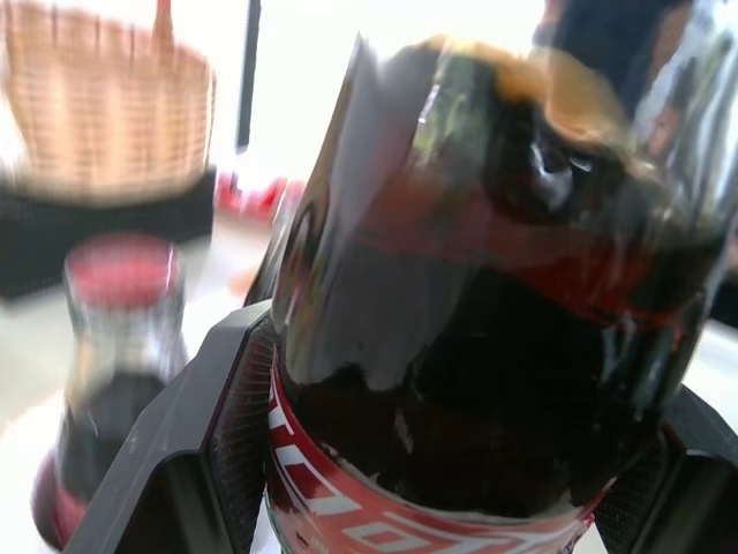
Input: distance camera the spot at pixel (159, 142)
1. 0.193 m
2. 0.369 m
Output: 2
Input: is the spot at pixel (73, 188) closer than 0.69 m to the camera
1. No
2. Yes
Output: 2
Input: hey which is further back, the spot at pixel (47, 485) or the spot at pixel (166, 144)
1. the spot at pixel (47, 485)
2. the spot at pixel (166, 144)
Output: 2
